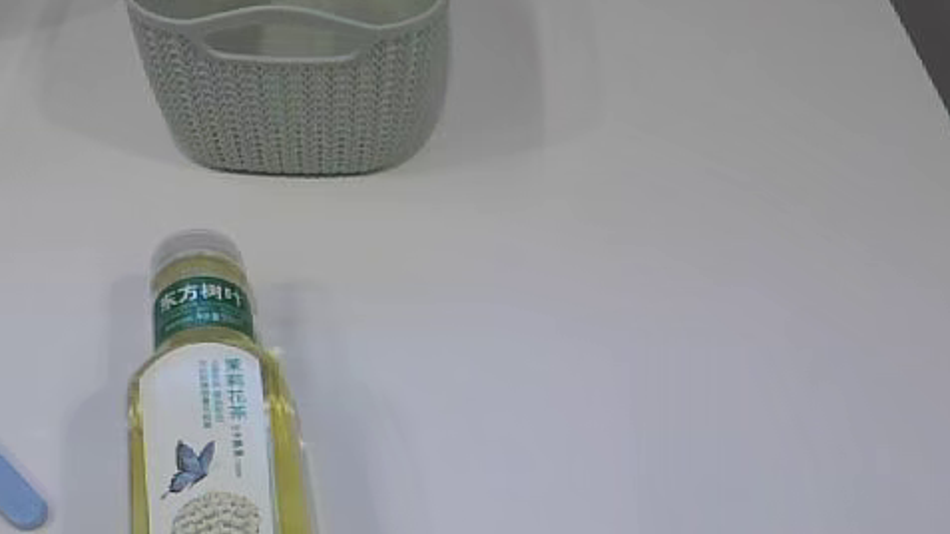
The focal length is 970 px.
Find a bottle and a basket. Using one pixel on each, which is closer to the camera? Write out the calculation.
Bottle: pixel (222, 503), depth ≈ 31.5 cm
Basket: pixel (287, 56), depth ≈ 43.6 cm
Compare the depths: 31.5 < 43.6
Closer: bottle
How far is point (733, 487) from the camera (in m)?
0.396
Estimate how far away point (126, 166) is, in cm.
51.0
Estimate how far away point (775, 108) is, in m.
0.548
